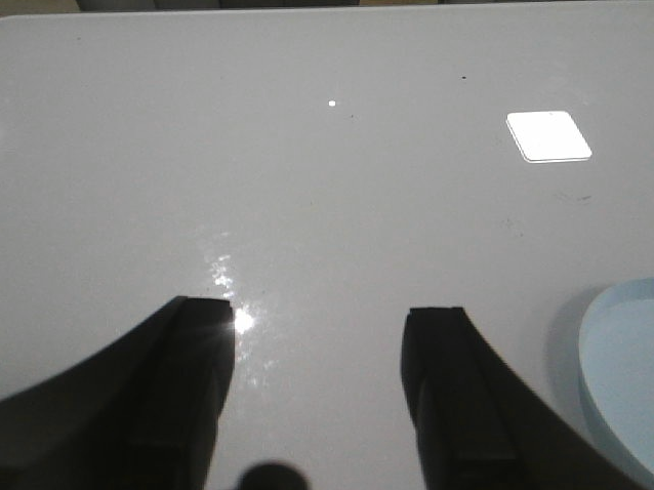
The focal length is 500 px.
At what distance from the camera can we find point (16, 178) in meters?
0.509

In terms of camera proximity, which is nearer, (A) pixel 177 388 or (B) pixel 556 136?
(A) pixel 177 388

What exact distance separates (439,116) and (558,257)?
0.221 m

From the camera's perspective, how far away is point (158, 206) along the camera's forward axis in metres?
0.491

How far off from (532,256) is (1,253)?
0.477m

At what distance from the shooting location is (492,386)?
0.290 feet

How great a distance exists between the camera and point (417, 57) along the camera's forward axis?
0.665m

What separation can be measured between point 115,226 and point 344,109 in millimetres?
289

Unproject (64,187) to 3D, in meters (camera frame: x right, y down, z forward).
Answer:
(-0.262, -0.058, 0.504)

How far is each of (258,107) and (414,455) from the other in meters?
0.414

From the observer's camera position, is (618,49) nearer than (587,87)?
No

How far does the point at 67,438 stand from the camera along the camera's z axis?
0.219 feet

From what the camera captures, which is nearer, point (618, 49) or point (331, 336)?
point (331, 336)

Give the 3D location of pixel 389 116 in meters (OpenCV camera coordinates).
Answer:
(0.073, -0.152, 0.586)

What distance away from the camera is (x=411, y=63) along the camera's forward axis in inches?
25.88

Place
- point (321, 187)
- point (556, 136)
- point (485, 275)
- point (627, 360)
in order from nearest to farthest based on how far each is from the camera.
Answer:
point (627, 360) < point (485, 275) < point (321, 187) < point (556, 136)

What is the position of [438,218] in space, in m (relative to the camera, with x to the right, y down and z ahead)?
(0.108, -0.025, 0.488)

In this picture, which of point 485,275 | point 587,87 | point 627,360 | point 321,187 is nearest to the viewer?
point 627,360

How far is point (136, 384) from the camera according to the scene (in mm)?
84

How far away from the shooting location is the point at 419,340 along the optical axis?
0.332ft

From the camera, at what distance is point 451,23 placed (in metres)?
0.722

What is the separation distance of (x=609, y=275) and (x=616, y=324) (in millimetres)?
53
